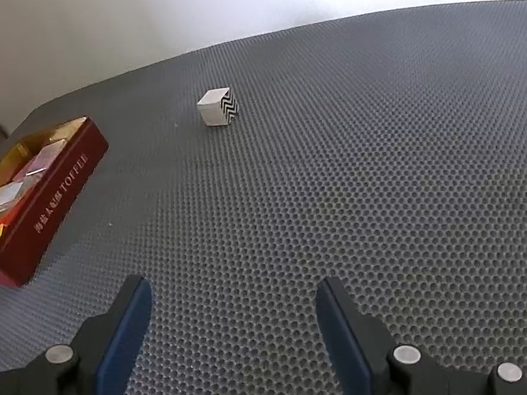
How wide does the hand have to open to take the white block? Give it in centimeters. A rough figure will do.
4

